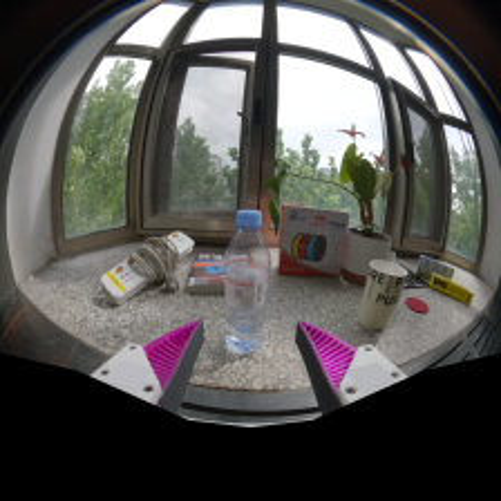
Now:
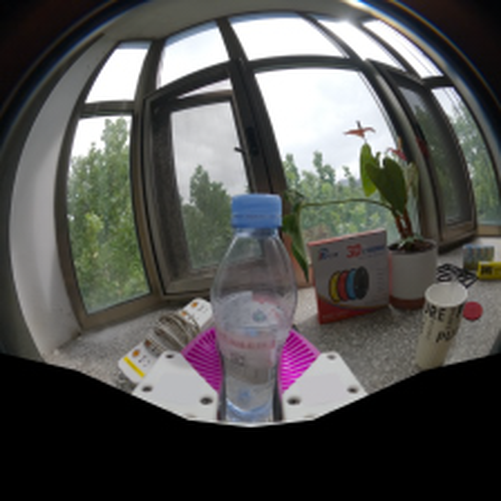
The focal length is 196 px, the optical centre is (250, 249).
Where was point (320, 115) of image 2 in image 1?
[324, 107]
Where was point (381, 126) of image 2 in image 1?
[376, 134]
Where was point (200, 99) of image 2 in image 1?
[220, 62]
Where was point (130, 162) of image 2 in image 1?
[139, 103]
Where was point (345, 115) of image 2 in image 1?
[346, 114]
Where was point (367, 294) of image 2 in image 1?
[323, 259]
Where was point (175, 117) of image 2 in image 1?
[191, 71]
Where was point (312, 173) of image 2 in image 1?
[296, 152]
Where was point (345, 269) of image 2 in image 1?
[308, 233]
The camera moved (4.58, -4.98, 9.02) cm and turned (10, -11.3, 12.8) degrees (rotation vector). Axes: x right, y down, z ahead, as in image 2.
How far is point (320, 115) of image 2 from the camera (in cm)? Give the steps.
Same point in image 1: (324, 107)
Lens distortion: too large to triangulate
Estimated depth ≈ 69.4 cm
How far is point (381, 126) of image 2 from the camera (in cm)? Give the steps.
Same point in image 1: (376, 134)
Lens distortion: too large to triangulate
Estimated depth ≈ 64.6 cm
